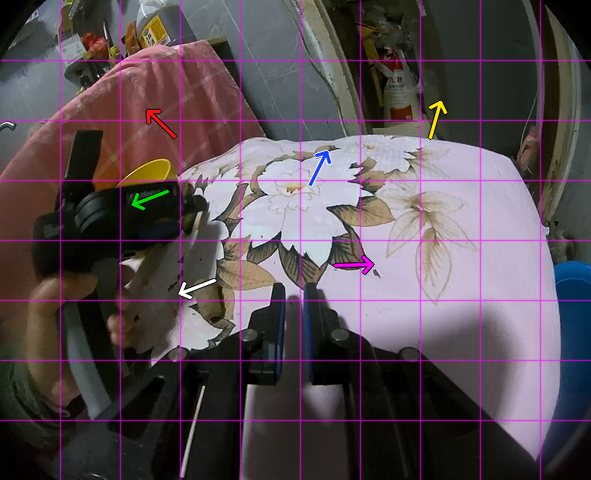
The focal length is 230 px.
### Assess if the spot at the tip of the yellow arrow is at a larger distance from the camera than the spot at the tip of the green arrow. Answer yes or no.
yes

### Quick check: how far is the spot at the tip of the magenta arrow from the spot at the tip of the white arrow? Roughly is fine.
Between the spot at the tip of the magenta arrow and the spot at the tip of the white arrow, the distance is 6 inches.

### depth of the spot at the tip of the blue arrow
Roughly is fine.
The spot at the tip of the blue arrow appears at a camera distance of 8 inches.

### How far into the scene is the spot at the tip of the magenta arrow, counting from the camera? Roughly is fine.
From the viewpoint of this photo, the spot at the tip of the magenta arrow is 4 inches away.

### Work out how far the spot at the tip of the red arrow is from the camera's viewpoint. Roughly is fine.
Measured from the camera, the spot at the tip of the red arrow is 11 inches away.

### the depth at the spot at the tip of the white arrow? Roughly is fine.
The spot at the tip of the white arrow has a depth from the camera of 7 inches.

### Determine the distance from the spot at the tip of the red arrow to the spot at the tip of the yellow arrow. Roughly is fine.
The distance of the spot at the tip of the red arrow from the spot at the tip of the yellow arrow is about 42 inches.

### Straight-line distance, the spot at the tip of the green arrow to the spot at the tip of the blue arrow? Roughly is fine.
Straight-line distance, the spot at the tip of the green arrow to the spot at the tip of the blue arrow: 6 inches.

